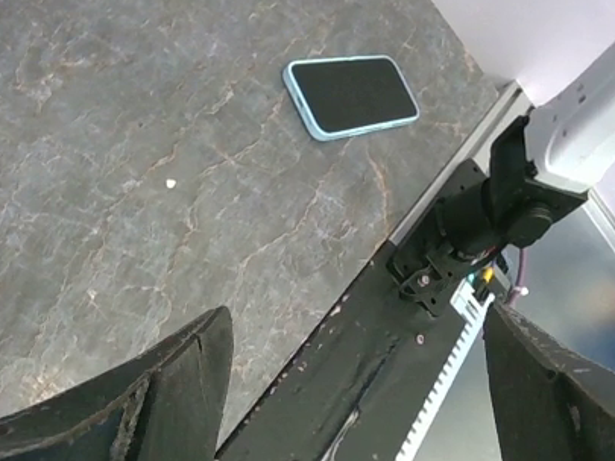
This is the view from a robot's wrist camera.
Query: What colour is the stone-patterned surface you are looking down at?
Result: It is grey with lighter, brownish veins.
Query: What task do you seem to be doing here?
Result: Possibly reaching for the phone-like object
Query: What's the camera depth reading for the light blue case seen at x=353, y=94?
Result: about 56.1 cm
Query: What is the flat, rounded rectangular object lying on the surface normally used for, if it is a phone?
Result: A phone is normally used for making calls, sending messages and running apps.
